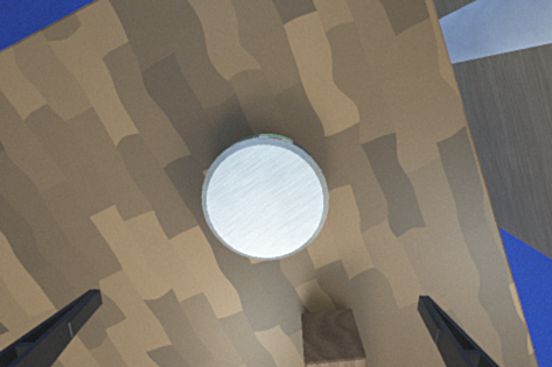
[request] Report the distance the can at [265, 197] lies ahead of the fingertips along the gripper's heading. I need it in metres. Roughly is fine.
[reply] 0.13 m.
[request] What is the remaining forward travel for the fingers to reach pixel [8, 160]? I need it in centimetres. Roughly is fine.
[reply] 17 cm.
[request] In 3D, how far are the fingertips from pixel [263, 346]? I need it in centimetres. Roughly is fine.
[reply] 22 cm.
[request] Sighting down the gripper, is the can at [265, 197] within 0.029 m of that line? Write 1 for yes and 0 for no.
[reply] 1
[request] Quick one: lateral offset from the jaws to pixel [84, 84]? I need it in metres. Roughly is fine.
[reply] Left 0.13 m.
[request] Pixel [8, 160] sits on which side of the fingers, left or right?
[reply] Left.
